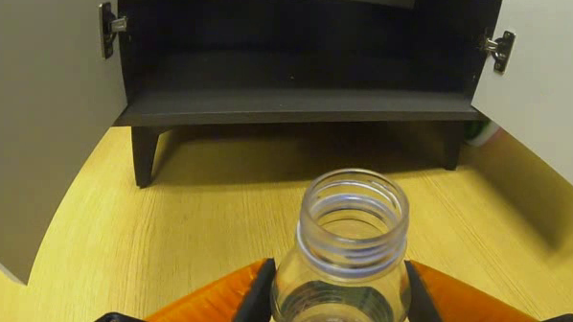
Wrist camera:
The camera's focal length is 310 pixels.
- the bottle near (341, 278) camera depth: 10.9 cm.
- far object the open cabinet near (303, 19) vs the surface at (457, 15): The open cabinet near (303, 19).
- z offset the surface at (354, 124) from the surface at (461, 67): 14.7 cm.
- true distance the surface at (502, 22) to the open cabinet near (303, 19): 33.6 cm.
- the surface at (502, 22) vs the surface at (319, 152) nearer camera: The surface at (502, 22).
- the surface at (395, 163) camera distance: 42.0 cm.
